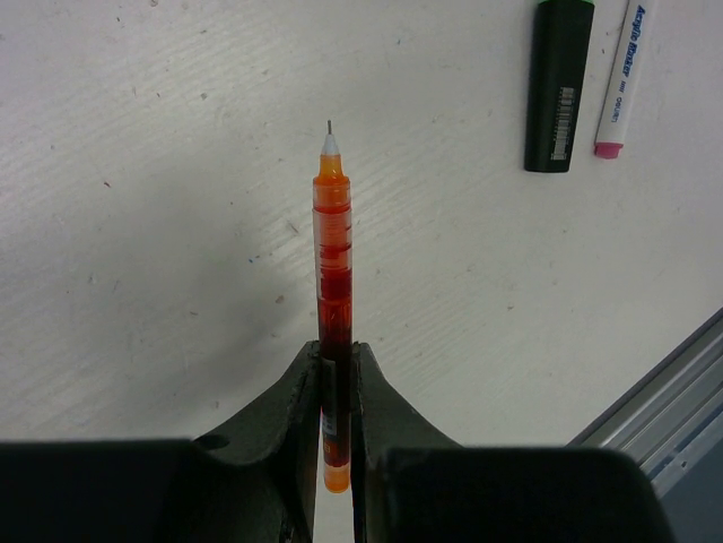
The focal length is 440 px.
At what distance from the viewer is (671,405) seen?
1.034 feet

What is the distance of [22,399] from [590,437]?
1.008ft

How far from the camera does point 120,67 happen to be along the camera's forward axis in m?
0.141

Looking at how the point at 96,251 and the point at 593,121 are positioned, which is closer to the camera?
the point at 96,251

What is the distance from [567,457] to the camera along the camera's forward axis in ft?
0.112

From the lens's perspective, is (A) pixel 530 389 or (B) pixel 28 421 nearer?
(B) pixel 28 421

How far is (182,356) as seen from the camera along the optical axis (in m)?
0.170

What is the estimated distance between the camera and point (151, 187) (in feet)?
0.502

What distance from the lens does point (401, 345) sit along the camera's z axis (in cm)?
21.1

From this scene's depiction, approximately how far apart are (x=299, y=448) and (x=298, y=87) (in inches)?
5.18

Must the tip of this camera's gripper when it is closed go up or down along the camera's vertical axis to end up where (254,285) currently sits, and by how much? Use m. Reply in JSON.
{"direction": "up", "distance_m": 0.020}

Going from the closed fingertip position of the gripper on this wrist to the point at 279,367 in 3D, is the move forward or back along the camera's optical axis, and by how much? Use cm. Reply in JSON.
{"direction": "forward", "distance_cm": 4.0}

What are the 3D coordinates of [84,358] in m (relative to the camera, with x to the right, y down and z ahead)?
(-0.102, 0.030, 0.156)

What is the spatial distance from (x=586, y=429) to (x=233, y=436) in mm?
279

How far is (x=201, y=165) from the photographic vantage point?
6.21 inches

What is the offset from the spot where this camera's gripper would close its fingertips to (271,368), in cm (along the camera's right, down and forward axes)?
(-3.3, 1.5, 3.7)

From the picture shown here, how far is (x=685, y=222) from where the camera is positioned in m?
0.279

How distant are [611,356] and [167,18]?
0.294m

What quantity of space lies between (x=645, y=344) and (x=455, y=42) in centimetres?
23.2

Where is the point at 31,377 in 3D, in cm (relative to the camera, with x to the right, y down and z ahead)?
(-11.7, 3.5, 15.1)

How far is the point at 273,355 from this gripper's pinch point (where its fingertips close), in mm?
50

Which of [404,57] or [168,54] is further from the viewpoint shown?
[404,57]

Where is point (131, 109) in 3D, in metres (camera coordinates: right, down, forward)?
(-0.079, -0.055, 0.145)

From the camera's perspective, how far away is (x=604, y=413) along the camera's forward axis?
291 millimetres

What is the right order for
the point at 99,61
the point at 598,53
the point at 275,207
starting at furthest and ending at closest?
1. the point at 598,53
2. the point at 275,207
3. the point at 99,61

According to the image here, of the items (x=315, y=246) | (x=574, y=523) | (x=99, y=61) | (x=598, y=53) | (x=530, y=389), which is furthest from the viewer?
(x=530, y=389)

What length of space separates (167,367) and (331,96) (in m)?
0.122
